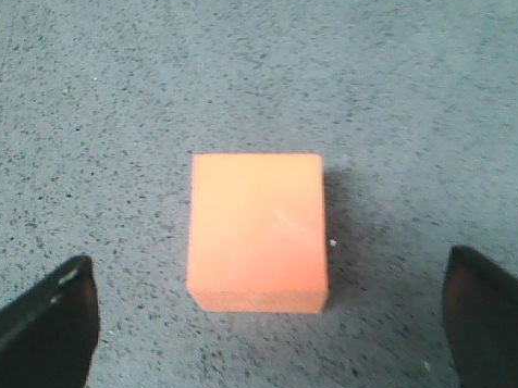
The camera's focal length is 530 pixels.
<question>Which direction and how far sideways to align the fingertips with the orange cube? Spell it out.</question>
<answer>one centimetre left</answer>
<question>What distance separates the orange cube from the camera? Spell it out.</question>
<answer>twenty-three centimetres</answer>
